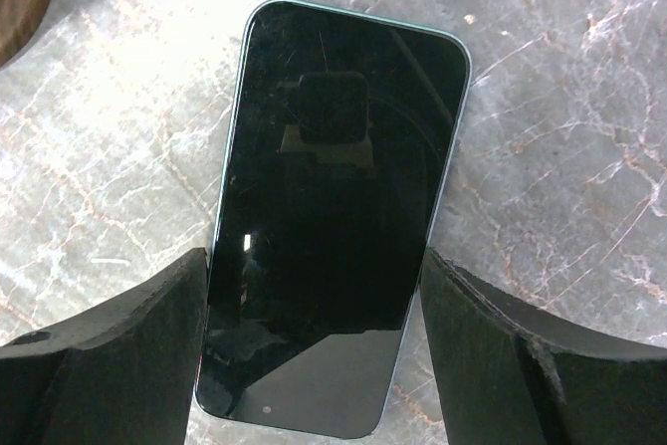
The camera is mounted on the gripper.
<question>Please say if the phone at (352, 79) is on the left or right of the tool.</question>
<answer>Right</answer>
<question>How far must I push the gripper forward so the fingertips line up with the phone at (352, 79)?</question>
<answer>35 millimetres</answer>
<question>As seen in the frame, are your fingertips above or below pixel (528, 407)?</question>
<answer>Above</answer>
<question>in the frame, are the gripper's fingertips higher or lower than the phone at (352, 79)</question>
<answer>Lower</answer>
